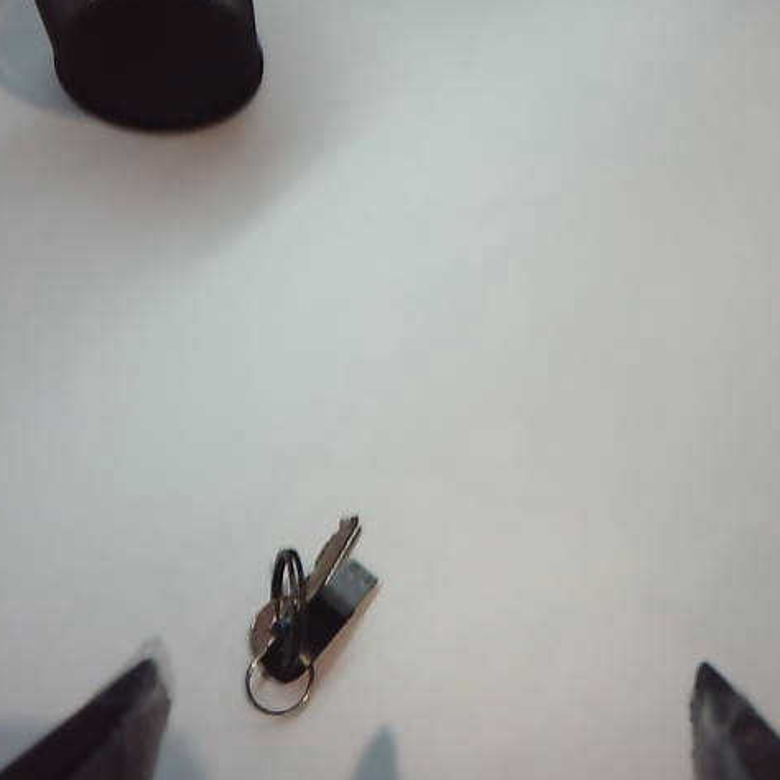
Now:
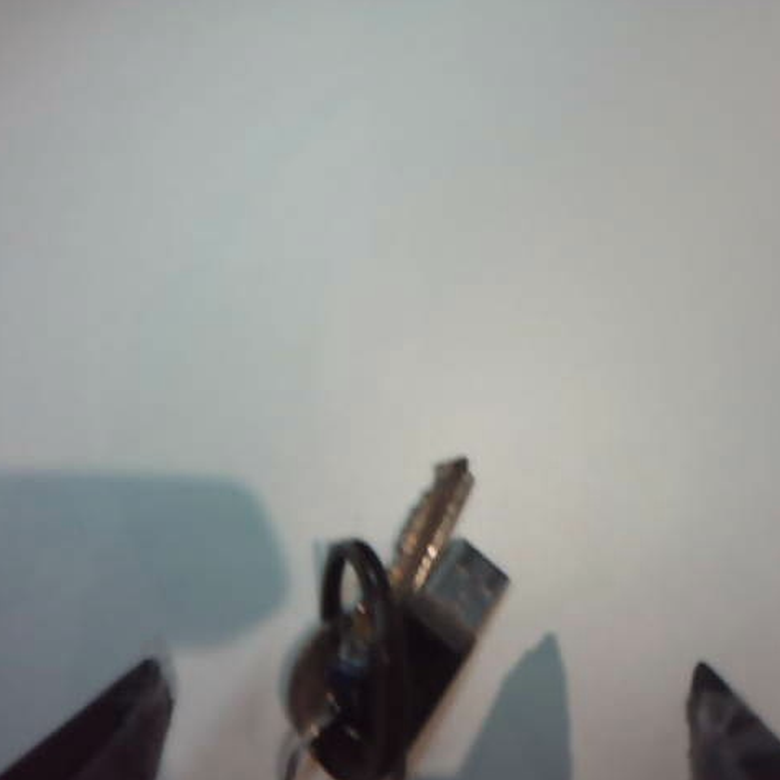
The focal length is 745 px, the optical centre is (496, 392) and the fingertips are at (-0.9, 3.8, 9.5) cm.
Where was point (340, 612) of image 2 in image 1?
[282, 594]
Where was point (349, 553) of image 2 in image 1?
[287, 562]
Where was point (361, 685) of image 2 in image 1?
[289, 631]
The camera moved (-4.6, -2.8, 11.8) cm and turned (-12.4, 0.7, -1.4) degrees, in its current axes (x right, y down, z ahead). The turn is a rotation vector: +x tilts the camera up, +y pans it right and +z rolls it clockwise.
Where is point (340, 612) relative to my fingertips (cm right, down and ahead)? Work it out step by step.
Same point in image 1: (282, 594)
Lens distortion: small
Corrected for the turn = (282, 594) rotated by (12.4, -0.7, 1.4) degrees = (277, 423)
Parallax in y = 423 - 612 = -189 px
Pixels from centre = 423 - 392 = 31 px
Depth = (focal length * move down - pixels from centre * move ahead) / parallax = (745 * (-2.8) - 31 * 11.8) / (-189) = (-2086 - 365.8) / (-189) = -2451.8 / (-189) = 13.0 cm
Right of the camera = (x - centre x) * depth / focal length = (340 - 496) * 13.0 / 745 = -2.7 cm
Down from the camera = (y - centre y) * depth / focal length = (612 - 392) * 13.0 / 745 = 3.8 cm
Offset = (right, down, depth) - fingertips = (-2.7, 3.8, 13.0) - (-0.9, 3.8, 9.5) = (-1.8, 0.0, 3.5) cm
Between the fingers? no
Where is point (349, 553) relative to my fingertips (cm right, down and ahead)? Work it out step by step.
Same point in image 1: (287, 562)
Lens distortion: small
Corrected for the turn = (287, 562) rotated by (12.4, -0.7, 1.4) degrees = (280, 393)
Parallax in y = 393 - 553 = -160 px
Pixels from centre = 393 - 392 = 1 px
Depth = (focal length * move down - pixels from centre * move ahead) / parallax = (745 * (-2.8) - 1 * 11.8) / (-160) = (-2086 - 11.8) / (-160) = -2097.8 / (-160) = 13.1 cm
Right of the camera = (x - centre x) * depth / focal length = (349 - 496) * 13.1 / 745 = -2.6 cm
Down from the camera = (y - centre y) * depth / focal length = (553 - 392) * 13.1 / 745 = 2.8 cm
Offset = (right, down, depth) - fingertips = (-2.6, 2.8, 13.1) - (-0.9, 3.8, 9.5) = (-1.7, -1.0, 3.6) cm
Between the fingers? no
